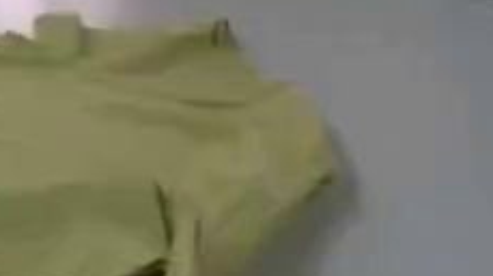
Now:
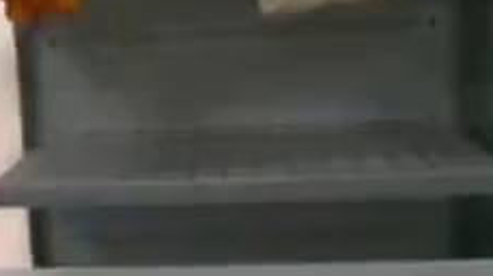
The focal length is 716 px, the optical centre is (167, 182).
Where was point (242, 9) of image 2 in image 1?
out of view
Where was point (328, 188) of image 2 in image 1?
out of view
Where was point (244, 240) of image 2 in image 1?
hidden
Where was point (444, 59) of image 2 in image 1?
out of view
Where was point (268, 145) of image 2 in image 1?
out of view
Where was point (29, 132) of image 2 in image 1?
out of view
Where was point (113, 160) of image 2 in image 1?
out of view
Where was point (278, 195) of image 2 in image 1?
out of view
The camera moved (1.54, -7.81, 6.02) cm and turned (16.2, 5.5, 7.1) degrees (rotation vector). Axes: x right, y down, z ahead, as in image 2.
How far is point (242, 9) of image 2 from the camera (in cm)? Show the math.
In image 1: out of view, so can't triangulate
Depth by eye ≈ 145.2 cm
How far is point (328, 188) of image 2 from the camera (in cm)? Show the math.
In image 1: out of view, so can't triangulate
Depth by eye ≈ 114.2 cm
